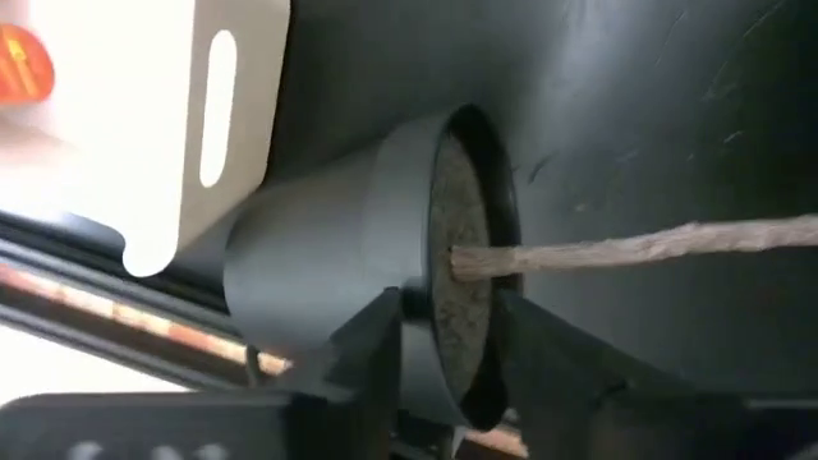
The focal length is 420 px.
* **the white bin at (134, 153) lateral displacement from the jaws (meters; positive means right):** -0.167
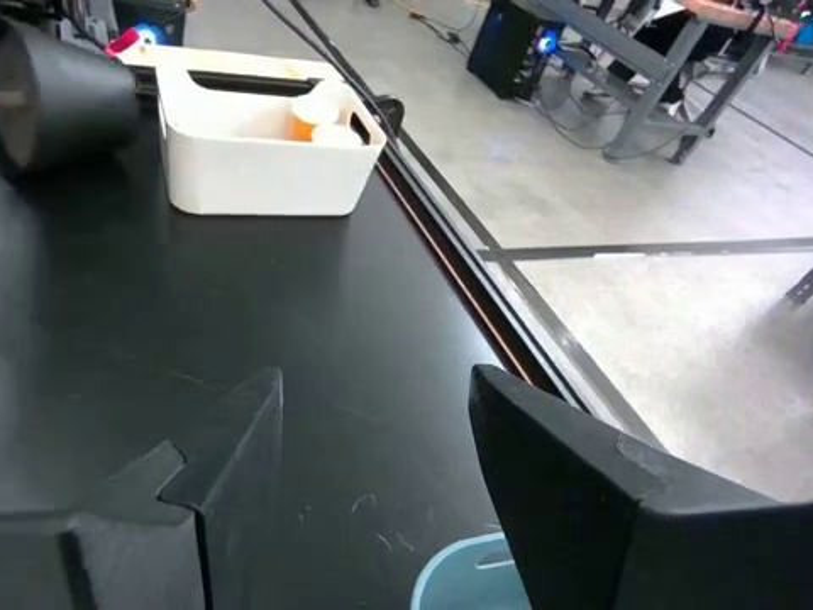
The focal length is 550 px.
* **the white bin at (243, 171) lateral displacement from the jaws (meters; use signs: + is right):** -0.088
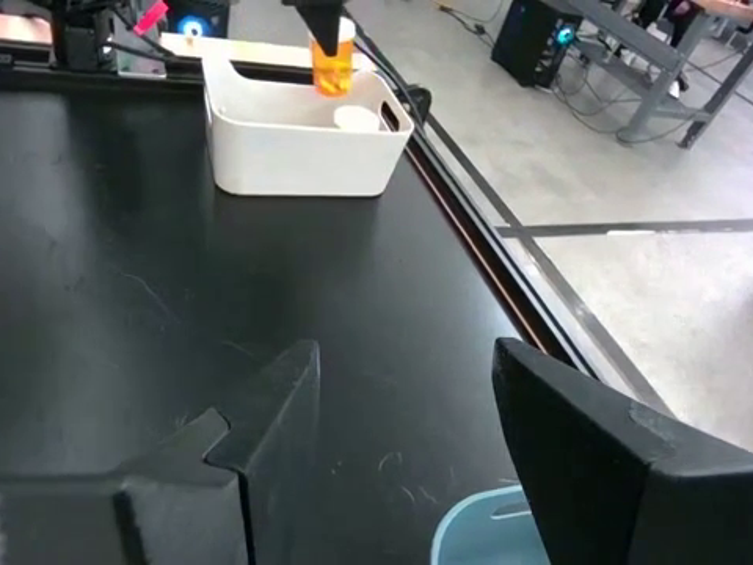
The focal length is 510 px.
* **the white bin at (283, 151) lateral displacement from the jaws (meters; positive means right):** -0.088
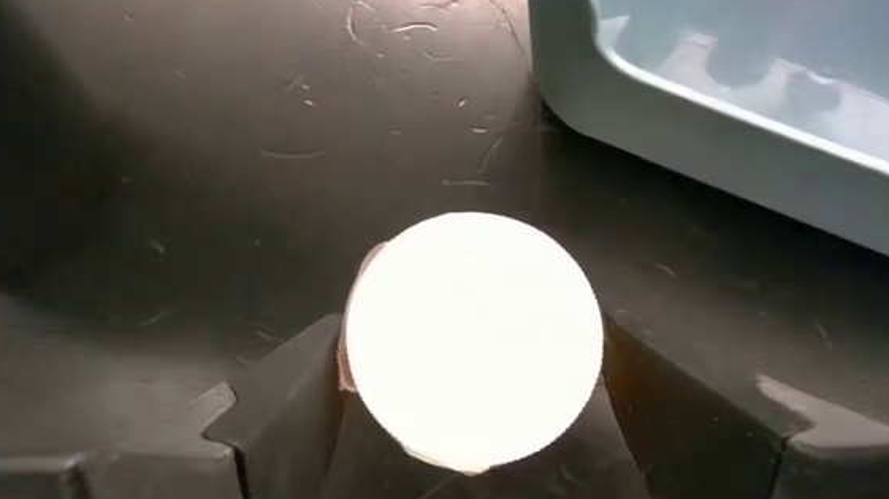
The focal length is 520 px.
* **the white cap lateral displacement from the jaws (meters; positive means right):** -0.003
